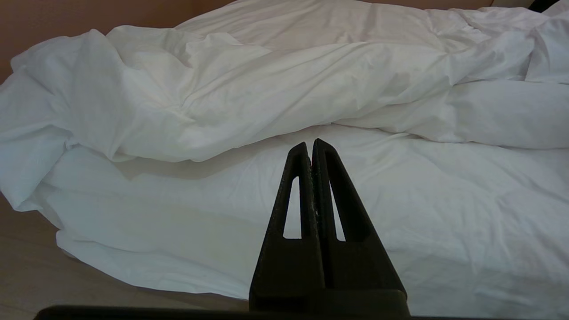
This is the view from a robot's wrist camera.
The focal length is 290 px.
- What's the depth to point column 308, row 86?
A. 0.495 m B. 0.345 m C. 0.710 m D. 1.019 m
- A.
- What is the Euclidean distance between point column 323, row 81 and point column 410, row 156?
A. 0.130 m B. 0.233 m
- B.
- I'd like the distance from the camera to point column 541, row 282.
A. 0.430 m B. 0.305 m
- A.
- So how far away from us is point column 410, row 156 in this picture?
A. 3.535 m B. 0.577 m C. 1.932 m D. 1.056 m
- B.
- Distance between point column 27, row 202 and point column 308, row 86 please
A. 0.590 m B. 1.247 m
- A.
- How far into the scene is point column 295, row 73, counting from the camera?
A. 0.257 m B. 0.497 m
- B.
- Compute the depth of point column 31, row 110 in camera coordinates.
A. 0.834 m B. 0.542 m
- B.
